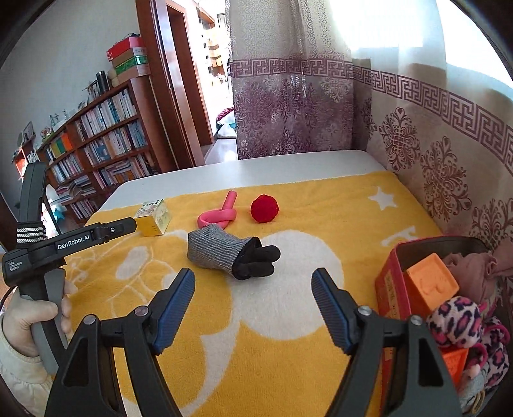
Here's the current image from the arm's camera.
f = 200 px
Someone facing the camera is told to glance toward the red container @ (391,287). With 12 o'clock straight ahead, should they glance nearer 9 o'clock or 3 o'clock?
9 o'clock
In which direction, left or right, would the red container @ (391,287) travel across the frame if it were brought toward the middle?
left
